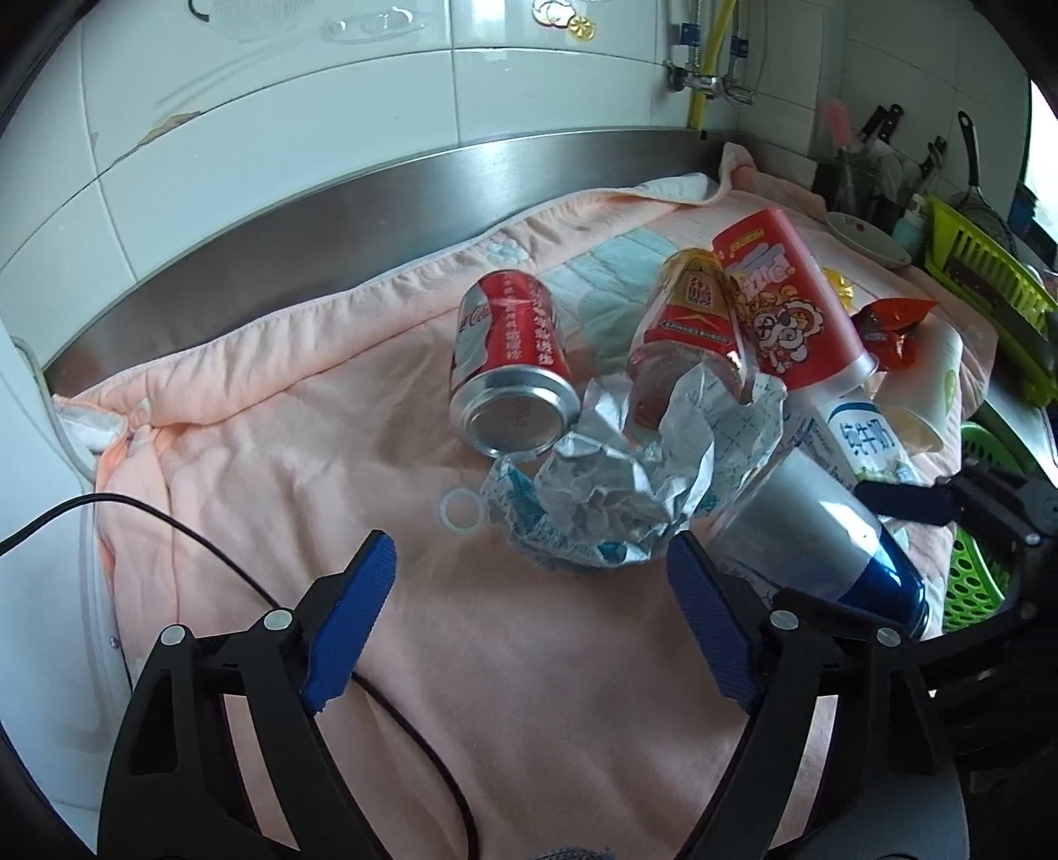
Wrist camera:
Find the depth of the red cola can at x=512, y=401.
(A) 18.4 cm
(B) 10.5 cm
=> A
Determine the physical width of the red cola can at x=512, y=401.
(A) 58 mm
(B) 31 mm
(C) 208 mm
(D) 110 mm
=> A
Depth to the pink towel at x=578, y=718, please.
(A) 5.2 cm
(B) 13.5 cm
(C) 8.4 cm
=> B
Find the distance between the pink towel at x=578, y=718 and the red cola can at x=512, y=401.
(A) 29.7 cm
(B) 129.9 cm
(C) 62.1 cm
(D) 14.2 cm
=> D
